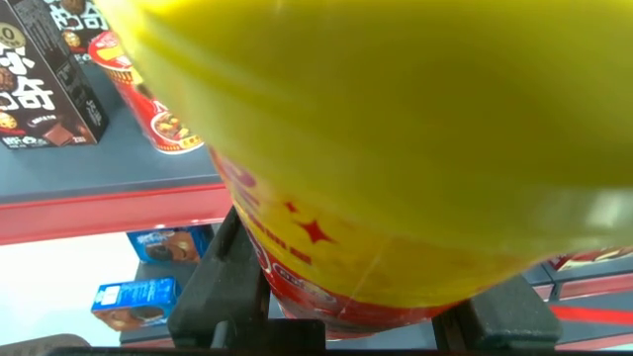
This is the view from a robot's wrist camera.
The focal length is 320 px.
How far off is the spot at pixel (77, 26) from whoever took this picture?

approximately 0.404 m

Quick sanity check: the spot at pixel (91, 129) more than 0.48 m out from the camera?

no

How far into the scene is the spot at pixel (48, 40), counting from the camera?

approximately 0.280 m

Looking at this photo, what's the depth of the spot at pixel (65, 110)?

approximately 0.308 m

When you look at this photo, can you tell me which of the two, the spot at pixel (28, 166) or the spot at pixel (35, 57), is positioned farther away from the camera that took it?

the spot at pixel (28, 166)

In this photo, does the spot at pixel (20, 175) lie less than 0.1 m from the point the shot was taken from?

no

